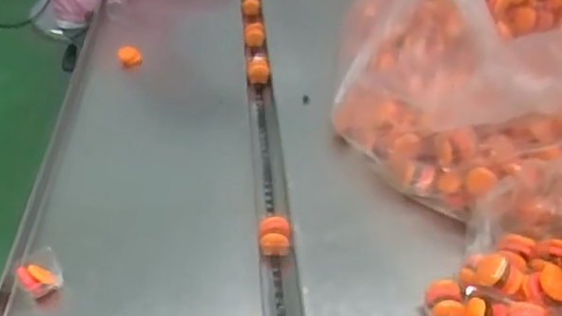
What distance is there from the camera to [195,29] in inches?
46.74

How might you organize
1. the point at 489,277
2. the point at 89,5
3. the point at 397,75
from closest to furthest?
the point at 489,277, the point at 397,75, the point at 89,5

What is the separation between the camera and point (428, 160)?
1.920 feet

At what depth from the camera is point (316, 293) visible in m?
0.515

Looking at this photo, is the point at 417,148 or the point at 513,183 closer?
the point at 513,183

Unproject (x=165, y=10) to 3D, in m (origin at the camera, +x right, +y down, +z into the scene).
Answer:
(-0.233, -0.298, 1.161)

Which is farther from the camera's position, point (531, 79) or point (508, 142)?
point (508, 142)

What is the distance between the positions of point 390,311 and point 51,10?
3.500ft

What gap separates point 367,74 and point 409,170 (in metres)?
0.124

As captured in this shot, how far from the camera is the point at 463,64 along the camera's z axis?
616 millimetres

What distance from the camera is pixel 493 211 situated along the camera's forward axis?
548 mm

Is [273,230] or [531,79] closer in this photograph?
[531,79]

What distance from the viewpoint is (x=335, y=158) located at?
0.699 metres

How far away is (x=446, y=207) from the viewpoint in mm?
574

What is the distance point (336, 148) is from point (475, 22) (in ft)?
0.666

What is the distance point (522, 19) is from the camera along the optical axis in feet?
2.143

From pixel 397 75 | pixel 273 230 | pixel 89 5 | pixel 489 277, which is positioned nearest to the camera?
pixel 489 277

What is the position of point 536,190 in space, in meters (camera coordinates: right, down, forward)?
(0.219, 0.028, 0.520)

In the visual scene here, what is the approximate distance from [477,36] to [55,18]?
3.272ft

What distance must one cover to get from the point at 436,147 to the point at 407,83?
78 mm

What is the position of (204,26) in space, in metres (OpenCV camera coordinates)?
(-0.156, -0.270, 1.179)

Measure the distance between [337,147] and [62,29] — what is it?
0.847 m

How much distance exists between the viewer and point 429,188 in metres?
0.576
